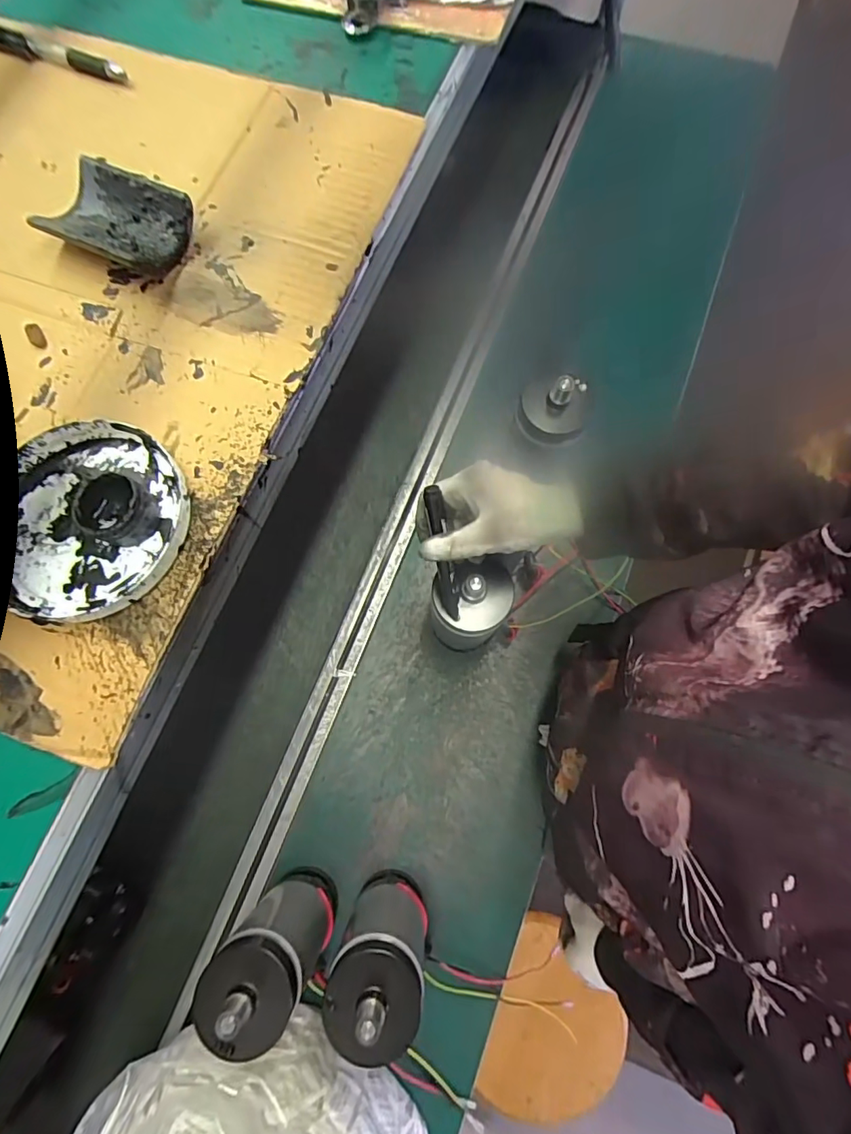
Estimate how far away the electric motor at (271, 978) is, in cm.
49.2
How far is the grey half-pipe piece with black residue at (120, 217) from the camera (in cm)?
35.5
